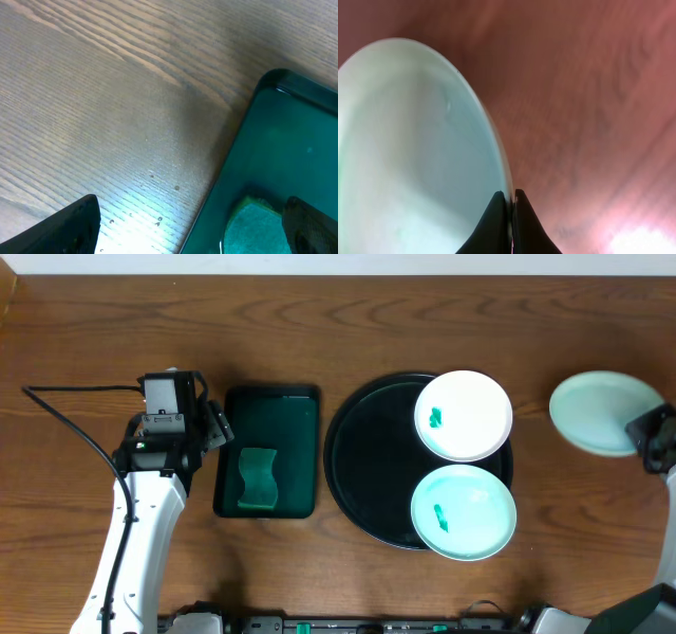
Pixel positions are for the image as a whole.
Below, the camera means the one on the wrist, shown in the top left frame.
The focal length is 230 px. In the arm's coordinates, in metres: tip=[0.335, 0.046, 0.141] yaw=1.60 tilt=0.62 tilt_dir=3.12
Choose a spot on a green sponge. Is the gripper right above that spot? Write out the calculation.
Green sponge: at (253, 229)
Where the gripper would land: (185, 182)
Offset right in the image ≈ 0.064 m
Offset up in the image ≈ -0.041 m
Image right, in the arm's axes = (cos(yaw), sin(yaw)) = (cos(1.60), sin(1.60)) = (-0.029, 1.000)
Image up, in the arm's axes = (-sin(yaw), cos(yaw)) = (-1.000, -0.029)
Move = offset right · image right + offset up · image up = 0.064 · (-0.029, 1.000) + (-0.041) · (-1.000, -0.029) = (0.039, 0.065) m
Target = tip + move = (0.335, 0.046) + (0.039, 0.065) = (0.374, 0.111) m
Distance to move = √(0.039² + 0.065²) = 0.076 m
Lined up (within 0.02 m)? 0.076 ≥ 0.02, so no
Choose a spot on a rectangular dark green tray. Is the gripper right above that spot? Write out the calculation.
Rectangular dark green tray: at (317, 162)
Where the gripper would land: (185, 182)
Offset right in the image ≈ 0.144 m
Offset up in the image ≈ 0.022 m
Image right, in the arm's axes = (cos(yaw), sin(yaw)) = (cos(1.60), sin(1.60)) = (-0.029, 1.000)
Image up, in the arm's axes = (-sin(yaw), cos(yaw)) = (-1.000, -0.029)
Move = offset right · image right + offset up · image up = 0.144 · (-0.029, 1.000) + 0.022 · (-1.000, -0.029) = (-0.026, 0.143) m
Target = tip + move = (0.335, 0.046) + (-0.026, 0.143) = (0.309, 0.189) m
Distance to move = √((-0.026)² + 0.143²) = 0.145 m
Lined up (within 0.02 m)? 0.145 ≥ 0.02, so no
